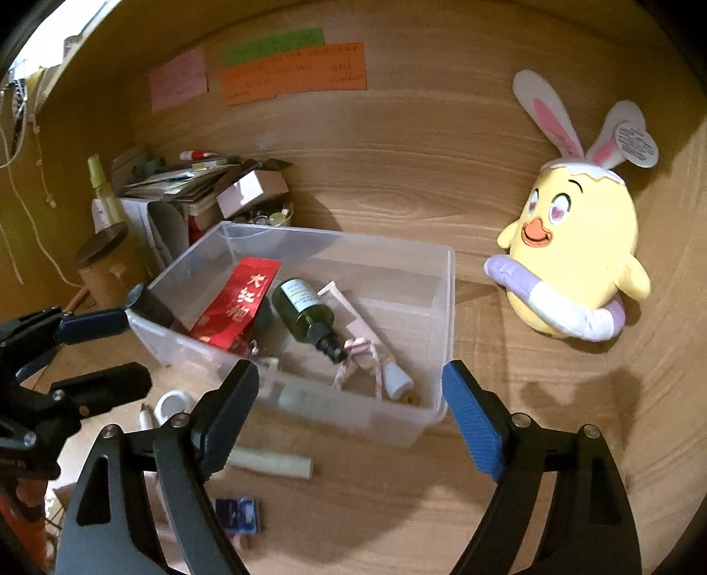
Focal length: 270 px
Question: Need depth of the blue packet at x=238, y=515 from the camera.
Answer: 12.7 cm.

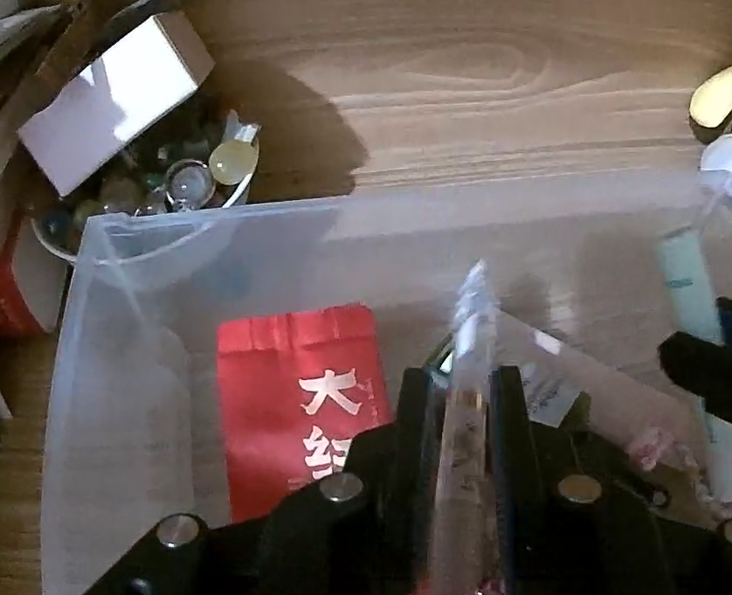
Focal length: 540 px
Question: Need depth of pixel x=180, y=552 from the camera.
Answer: 7.1 cm.

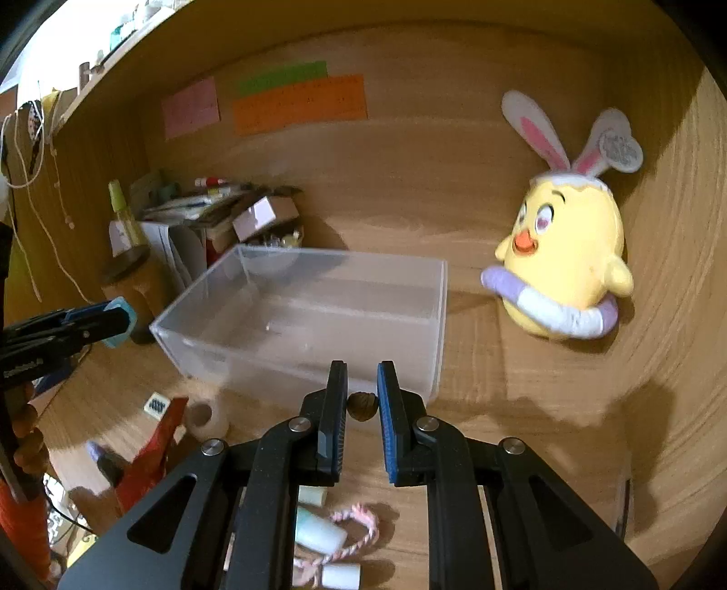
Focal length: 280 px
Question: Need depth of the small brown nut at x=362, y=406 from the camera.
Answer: 10.6 cm.

